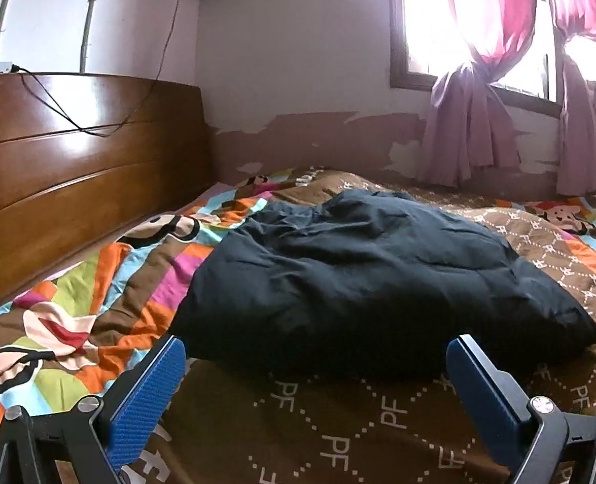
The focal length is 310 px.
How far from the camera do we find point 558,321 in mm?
262

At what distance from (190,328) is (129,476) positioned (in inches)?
6.51

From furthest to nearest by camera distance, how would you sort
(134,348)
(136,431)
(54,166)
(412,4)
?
(412,4) → (54,166) → (134,348) → (136,431)

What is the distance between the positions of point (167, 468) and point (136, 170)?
2.918 feet

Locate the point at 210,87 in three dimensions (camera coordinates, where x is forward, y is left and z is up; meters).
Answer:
(1.310, 0.423, 0.734)

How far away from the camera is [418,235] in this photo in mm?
333

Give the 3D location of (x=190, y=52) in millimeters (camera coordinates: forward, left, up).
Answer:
(1191, 512, 880)

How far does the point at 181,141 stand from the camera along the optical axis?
1132mm

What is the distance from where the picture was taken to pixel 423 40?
3.572ft

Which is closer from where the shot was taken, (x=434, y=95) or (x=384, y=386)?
(x=384, y=386)

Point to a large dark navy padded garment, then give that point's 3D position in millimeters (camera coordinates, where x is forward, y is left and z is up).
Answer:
(376,280), at (283, -73, -36)

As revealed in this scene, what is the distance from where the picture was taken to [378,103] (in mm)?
1214

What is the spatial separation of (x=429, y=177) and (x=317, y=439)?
1.207 m

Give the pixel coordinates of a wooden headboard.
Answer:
(31, 178)

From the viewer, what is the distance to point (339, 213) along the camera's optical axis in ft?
1.361

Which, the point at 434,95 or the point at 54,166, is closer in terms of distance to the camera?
the point at 54,166

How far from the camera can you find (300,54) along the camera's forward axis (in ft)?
3.927

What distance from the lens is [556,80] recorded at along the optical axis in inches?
37.87

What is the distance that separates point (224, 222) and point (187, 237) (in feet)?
0.529
